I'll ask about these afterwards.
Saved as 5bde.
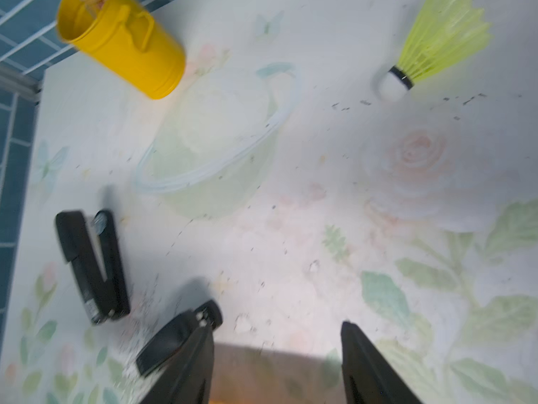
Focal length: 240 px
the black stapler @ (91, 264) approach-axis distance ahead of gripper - 17.9 cm
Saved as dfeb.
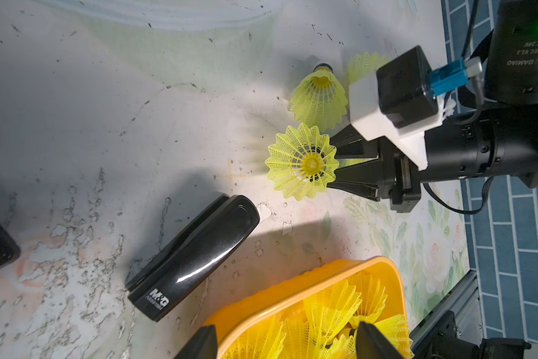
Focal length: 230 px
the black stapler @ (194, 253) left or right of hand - Left
